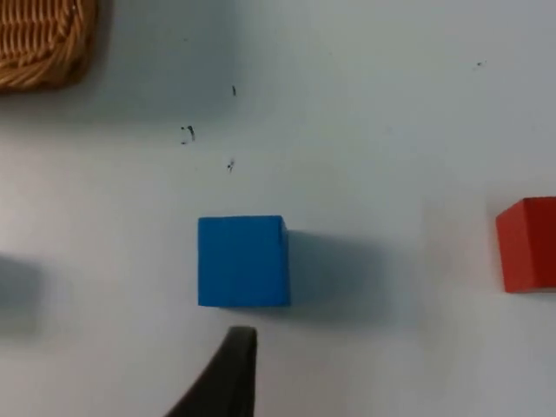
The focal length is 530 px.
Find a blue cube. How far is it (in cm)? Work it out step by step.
Pixel: (241, 248)
Edge pixels: (241, 216), (244, 305)
Span in the image = √((244 − 241)² + (305 − 216)²) = 89 px
Real span ≈ 5.1 cm
Depth = focal length × real span ÷ span in the image = 530 × 5.1 ÷ 89 = 30.4 cm
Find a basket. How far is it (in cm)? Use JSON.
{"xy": [47, 36], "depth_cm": 35.1}
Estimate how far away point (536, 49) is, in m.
0.36
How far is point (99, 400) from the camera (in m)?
0.34
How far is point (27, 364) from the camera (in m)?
0.35
